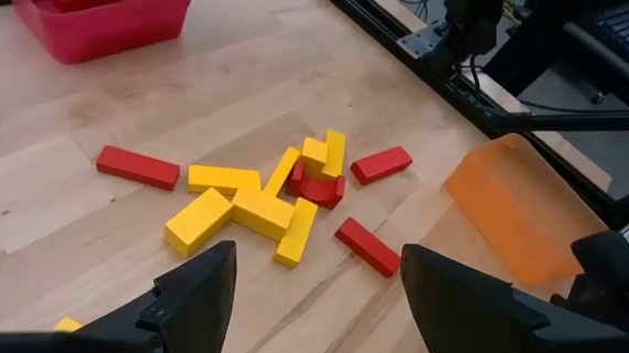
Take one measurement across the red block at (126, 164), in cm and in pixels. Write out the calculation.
Real span ≈ 7.6 cm
Edge pixels: (99, 157), (177, 178)
Apparent span = √((177 - 99)² + (178 - 157)²) = 81 px
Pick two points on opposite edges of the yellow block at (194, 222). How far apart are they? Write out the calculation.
Real span ≈ 6.5 cm
Edge pixels: (172, 245), (222, 195)
Apparent span = √((222 - 172)² + (245 - 195)²) = 71 px
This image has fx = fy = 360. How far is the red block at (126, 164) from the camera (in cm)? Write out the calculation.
Depth = focal length · real span / apparent span = 360 · 7.6 / 81 = 33.8 cm
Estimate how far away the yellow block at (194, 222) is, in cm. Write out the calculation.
Depth = focal length · real span / apparent span = 360 · 6.5 / 71 = 33.0 cm
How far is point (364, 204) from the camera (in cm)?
43.2
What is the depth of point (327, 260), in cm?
37.5
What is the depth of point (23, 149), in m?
0.34
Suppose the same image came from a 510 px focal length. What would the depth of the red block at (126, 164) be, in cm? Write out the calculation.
Depth = focal length · real span / apparent span = 510 · 7.6 / 81 = 47.9 cm
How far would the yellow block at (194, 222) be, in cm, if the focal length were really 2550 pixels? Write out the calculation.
Depth = focal length · real span / apparent span = 2550 · 6.5 / 71 = 233.5 cm
